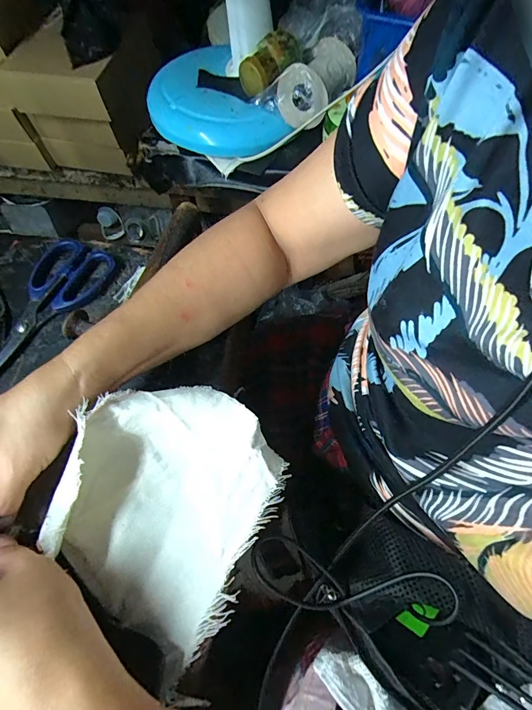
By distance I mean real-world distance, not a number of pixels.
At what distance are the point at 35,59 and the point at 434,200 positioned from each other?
3.109ft

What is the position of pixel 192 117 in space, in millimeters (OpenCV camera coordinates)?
(-121, -394, 591)

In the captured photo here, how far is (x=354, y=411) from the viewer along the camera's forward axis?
1.147 feet

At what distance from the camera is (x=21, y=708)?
0.489ft

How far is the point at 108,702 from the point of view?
0.15 metres

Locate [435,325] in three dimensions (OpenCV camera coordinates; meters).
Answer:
(0.106, -0.018, 0.223)

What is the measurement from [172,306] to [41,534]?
18.1cm

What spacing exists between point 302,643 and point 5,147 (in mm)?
1153

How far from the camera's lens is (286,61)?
546 millimetres

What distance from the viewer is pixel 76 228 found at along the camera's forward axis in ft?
3.76

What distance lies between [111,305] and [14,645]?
0.28m

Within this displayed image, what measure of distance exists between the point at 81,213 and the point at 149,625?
117.8 centimetres

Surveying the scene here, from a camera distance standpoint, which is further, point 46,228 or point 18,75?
point 46,228

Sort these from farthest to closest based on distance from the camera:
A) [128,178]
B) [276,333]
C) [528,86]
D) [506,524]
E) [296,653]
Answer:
[128,178] → [276,333] → [296,653] → [506,524] → [528,86]

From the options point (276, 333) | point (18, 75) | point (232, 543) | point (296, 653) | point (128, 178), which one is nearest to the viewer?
point (232, 543)

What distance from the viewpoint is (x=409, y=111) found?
0.626ft

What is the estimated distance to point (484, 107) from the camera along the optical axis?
0.541 ft

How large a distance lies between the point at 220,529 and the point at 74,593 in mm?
84

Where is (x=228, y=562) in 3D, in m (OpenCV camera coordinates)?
(-0.022, 0.124, 0.214)

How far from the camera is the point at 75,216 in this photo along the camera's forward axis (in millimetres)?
1105

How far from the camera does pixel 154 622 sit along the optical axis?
0.21 m

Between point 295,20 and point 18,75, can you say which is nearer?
point 295,20

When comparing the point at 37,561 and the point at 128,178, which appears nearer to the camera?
the point at 37,561
